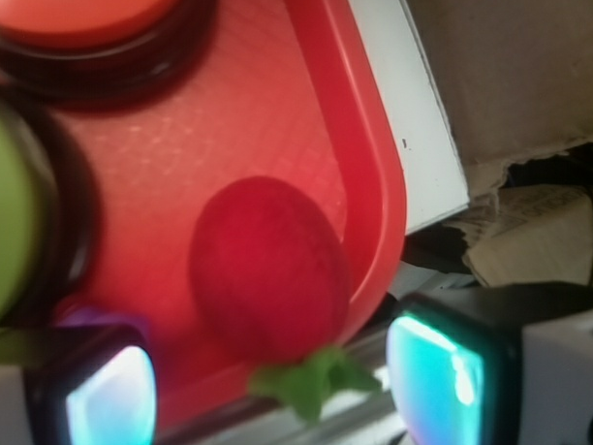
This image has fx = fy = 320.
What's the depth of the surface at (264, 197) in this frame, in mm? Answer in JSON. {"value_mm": 82}
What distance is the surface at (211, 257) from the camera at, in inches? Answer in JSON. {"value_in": 3.0}
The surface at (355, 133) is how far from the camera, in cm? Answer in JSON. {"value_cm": 11.9}
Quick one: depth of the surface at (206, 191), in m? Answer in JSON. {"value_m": 0.110}
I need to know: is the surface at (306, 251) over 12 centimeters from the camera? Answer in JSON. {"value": false}
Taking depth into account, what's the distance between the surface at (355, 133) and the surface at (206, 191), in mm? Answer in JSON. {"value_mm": 58}
